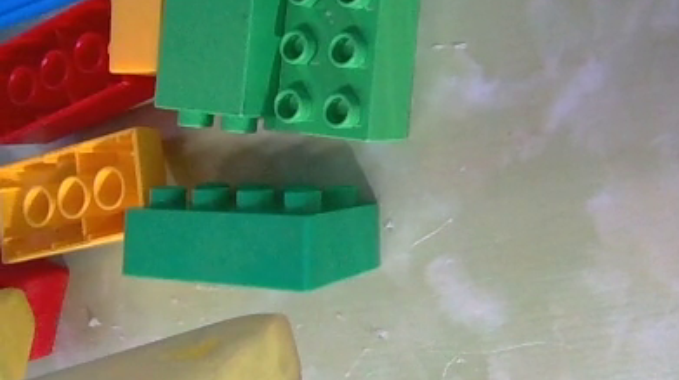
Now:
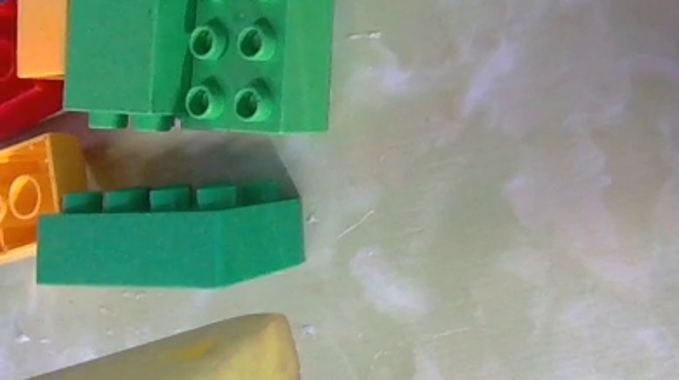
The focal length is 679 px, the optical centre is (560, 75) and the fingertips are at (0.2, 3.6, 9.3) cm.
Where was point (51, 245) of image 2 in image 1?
[137, 238]
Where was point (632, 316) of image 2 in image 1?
out of view
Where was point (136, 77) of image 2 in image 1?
[228, 79]
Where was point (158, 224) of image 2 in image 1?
[243, 224]
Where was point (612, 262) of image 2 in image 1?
out of view
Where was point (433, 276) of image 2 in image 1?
[510, 288]
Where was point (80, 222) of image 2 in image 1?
[167, 218]
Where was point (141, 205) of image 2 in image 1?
[226, 204]
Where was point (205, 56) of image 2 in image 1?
[295, 60]
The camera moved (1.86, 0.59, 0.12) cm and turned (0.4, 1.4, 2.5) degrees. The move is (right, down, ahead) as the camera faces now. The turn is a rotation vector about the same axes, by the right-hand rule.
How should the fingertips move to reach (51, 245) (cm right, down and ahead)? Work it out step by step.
Match in image 1: (137, 238)
Lens distortion: small
With the camera's turn undone = (137, 238) rotated by (-0.4, -1.4, -2.5) degrees = (121, 265)
Shift in x = 121 − 51 = 70 px
Pixels from centre = 121 − 560 = -439 px
Depth = (focal length × move right − pixels from centre × move ahead) / shift = (679 × 1.86 − (-439) × 0.12) / 70 = (1262.94 − (-52.68)) / 70 = 1315.62 / 70 = 18.8 cm
Right of the camera ≈ -14.3 cm
Down from the camera ≈ 4.8 cm
From the fingertips = (right, down, depth) − fingertips = (-14.3, 4.8, 18.8) − (0.2, 3.6, 9.3) = (-14.5, 1.2, 9.5) cm
Between the fingers? no
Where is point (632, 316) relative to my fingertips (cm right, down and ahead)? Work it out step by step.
Match in image 1: out of view, so can't triangulate
Depth ≈ 16.4 cm
Right of the camera = (x − centre x) × depth / focal length = (632 − 560) × 16.4 / 679 = 1.7 cm
Down from the camera = (y − centre y) × depth / focal length = (316 − 75) × 16.4 / 679 = 5.8 cm
From the fingertips = (right, down, depth) − fingertips = (1.7, 5.8, 16.4) − (0.2, 3.6, 9.3) = (1.5, 2.2, 7.1) cm
Between the fingers? no
